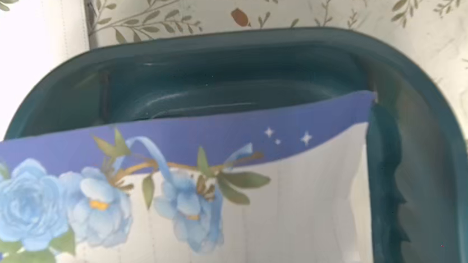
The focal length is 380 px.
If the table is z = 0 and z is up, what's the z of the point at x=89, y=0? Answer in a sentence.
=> Its height is 0.0 centimeters.
